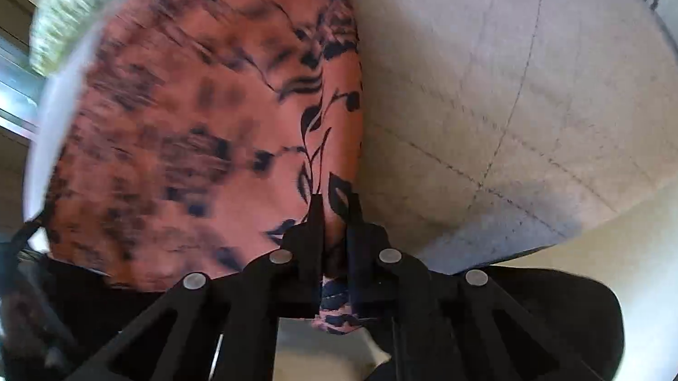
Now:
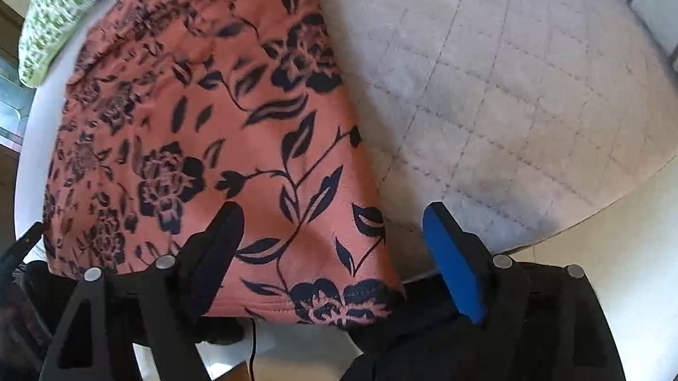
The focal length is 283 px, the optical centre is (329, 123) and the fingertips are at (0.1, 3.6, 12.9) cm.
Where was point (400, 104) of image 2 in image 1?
[435, 100]
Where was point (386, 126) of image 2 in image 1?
[421, 123]
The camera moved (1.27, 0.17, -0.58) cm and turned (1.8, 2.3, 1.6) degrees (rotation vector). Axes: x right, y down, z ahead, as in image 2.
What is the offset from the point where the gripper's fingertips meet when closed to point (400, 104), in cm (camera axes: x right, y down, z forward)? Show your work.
In image 1: (435, 100)
Lens distortion: too large to triangulate
Depth by eye ≈ 17.0 cm
Right of the camera = (x − centre x) × depth / focal length = (400 − 329) × 17.0 / 283 = 4.3 cm
Down from the camera = (y − centre y) × depth / focal length = (104 − 123) × 17.0 / 283 = -1.1 cm
From the fingertips = (right, down, depth) − fingertips = (4.3, -1.1, 17.0) − (0.1, 3.6, 12.9) = (4.2, -4.7, 4.1) cm
Between the fingers? no
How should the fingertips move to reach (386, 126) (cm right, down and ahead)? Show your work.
In image 1: (421, 123)
Lens distortion: small
Corrected for the turn = (421, 123) rotated by (-1.8, -2.3, -1.6) degrees = (409, 129)
Shift in x = 409 − 386 = 23 px
Pixels from centre = 409 − 329 = 80 px
Depth = (focal length × move right − pixels from centre × move ahead) / shift = (283 × 1.27 − 80 × (-0.58)) / 23 = (359.41 − (-46.4)) / 23 = 405.81 / 23 = 17.6 cm
Right of the camera = (x − centre x) × depth / focal length = (386 − 329) × 17.6 / 283 = 3.5 cm
Down from the camera = (y − centre y) × depth / focal length = (126 − 123) × 17.6 / 283 = 0.2 cm
From the fingertips = (right, down, depth) − fingertips = (3.5, 0.2, 17.6) − (0.1, 3.6, 12.9) = (3.4, -3.4, 4.7) cm
Between the fingers? no
